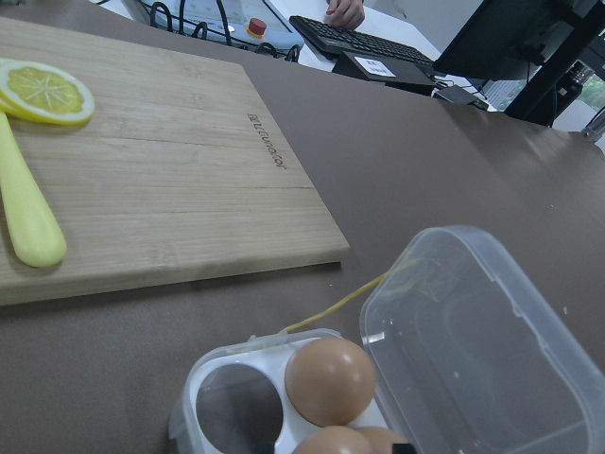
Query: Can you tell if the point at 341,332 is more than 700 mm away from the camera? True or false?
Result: false
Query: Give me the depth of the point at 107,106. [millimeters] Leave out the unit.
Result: 309
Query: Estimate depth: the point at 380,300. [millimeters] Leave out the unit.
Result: 226
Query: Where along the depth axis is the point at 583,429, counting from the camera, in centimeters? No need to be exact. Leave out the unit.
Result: 15
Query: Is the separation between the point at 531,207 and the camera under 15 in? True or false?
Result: false
